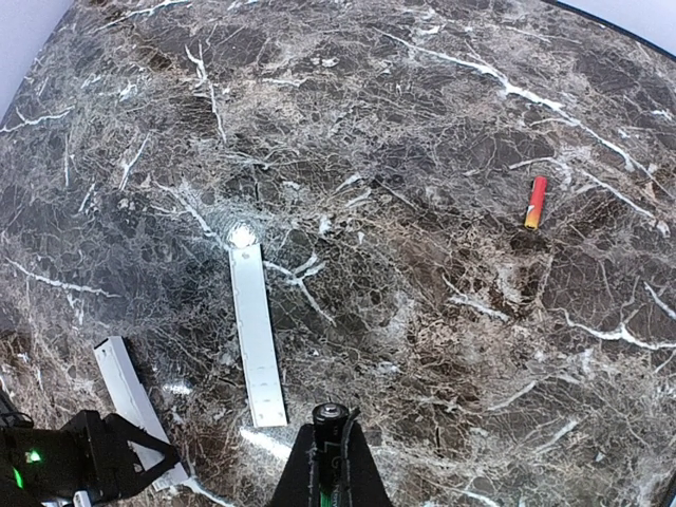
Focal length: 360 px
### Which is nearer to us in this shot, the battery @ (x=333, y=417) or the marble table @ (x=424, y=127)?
The battery.

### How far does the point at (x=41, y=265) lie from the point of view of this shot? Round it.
~36 centimetres.

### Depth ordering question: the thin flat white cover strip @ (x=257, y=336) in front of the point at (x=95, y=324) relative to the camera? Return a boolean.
True

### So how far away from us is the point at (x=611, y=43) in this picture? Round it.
~26 centimetres.

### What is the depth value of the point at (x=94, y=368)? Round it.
~32 centimetres.

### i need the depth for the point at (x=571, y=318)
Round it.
~23 centimetres.

